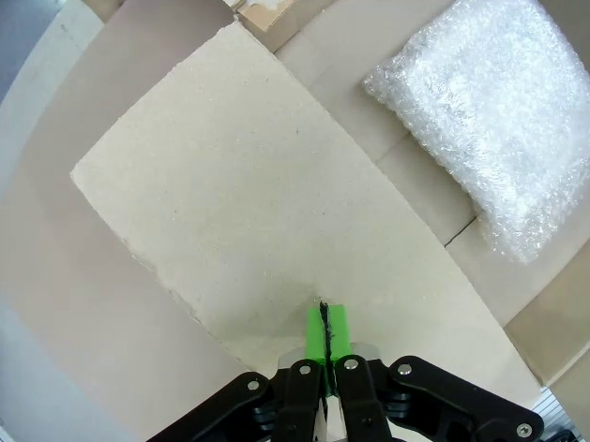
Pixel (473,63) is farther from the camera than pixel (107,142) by 3.8 in.
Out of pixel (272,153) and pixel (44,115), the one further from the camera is pixel (44,115).
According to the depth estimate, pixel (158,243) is 5.5 in from the camera.
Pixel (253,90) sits 4.9 in from the camera.
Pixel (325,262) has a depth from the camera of 5.6 in.
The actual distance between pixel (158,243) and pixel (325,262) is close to 2.8 in.
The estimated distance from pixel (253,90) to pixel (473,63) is 8.0 in.
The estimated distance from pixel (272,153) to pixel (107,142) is 2.9 in.
